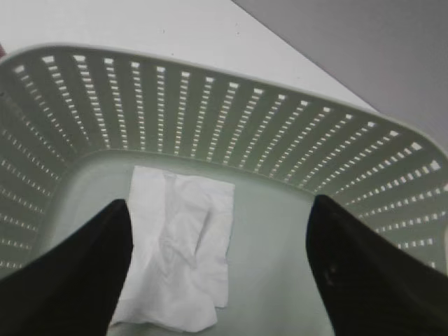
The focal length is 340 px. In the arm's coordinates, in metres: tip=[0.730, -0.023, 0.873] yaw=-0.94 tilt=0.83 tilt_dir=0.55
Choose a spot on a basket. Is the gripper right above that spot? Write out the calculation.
Basket: pixel (89, 113)
Spot straight below the gripper: (205, 256)
Gap right in the picture ≈ -0.066 m
Gap up in the picture ≈ 0.068 m
Picture right, in the arm's axes = (cos(yaw), sin(yaw)) = (cos(-0.94), sin(-0.94)) = (0.590, -0.808)
Picture up, in the arm's axes = (-sin(yaw), cos(yaw)) = (0.808, 0.590)
Move = gap right * picture right + gap up * picture up = -0.066 * (0.590, -0.808) + 0.068 * (0.808, 0.590) = (0.016, 0.093) m
Target = tip + move = (0.730, -0.023) + (0.016, 0.093) = (0.746, 0.070) m
Distance to move = sqrt(0.016^2 + 0.093^2) = 0.094 m
Lined up (within 0.02 m)? 0.094 >= 0.02, so no
